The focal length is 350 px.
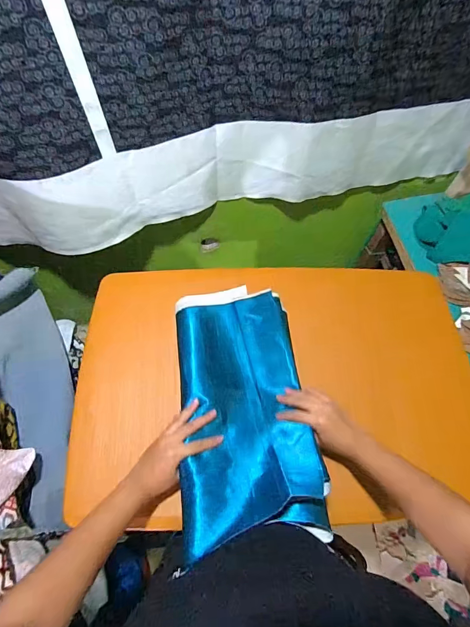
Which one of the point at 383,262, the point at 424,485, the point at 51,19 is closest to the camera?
the point at 424,485

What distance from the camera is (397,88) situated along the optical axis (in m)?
0.735

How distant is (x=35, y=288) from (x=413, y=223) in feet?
3.345

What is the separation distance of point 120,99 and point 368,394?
72.4 centimetres

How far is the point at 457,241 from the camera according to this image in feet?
3.006

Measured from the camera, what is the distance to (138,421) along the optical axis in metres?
0.616

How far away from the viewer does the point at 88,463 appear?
0.587 meters

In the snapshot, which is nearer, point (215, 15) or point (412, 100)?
point (215, 15)

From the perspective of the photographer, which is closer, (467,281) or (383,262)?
(467,281)

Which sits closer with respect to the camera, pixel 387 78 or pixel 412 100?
pixel 387 78

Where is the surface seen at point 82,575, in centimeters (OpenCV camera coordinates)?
(-16.9, 29.0, 38.7)

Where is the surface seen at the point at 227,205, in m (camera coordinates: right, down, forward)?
(-0.025, -0.352, 1.137)

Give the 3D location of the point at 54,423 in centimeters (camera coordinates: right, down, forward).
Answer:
(-35.4, 21.6, 68.6)

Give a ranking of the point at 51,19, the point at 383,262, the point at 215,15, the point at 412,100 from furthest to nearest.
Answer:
the point at 383,262, the point at 412,100, the point at 215,15, the point at 51,19

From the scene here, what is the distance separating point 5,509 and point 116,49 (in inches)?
28.77

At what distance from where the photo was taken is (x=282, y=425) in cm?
55.9

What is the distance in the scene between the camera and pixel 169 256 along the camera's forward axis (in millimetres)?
1208

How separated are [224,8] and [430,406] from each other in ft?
2.501

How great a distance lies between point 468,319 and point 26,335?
1.010 metres

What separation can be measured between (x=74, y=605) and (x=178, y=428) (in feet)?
0.751

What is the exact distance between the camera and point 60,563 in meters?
0.376

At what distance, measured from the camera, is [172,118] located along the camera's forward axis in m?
0.693

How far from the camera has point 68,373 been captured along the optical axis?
750 mm
